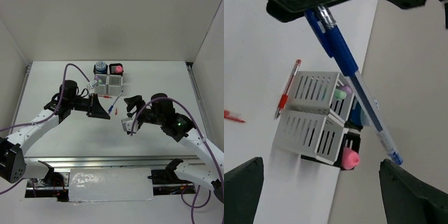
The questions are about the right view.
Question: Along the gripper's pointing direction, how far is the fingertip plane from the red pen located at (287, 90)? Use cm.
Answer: 30.6 centimeters.

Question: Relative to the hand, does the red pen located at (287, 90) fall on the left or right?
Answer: Left.

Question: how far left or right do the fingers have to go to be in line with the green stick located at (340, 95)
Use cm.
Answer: Right by 2.4 centimeters.

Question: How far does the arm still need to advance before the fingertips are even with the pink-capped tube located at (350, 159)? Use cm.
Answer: 20.9 centimeters.

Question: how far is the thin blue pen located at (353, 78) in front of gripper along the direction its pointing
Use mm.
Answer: 40 millimeters.

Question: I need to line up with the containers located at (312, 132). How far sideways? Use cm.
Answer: Left by 2.7 centimeters.

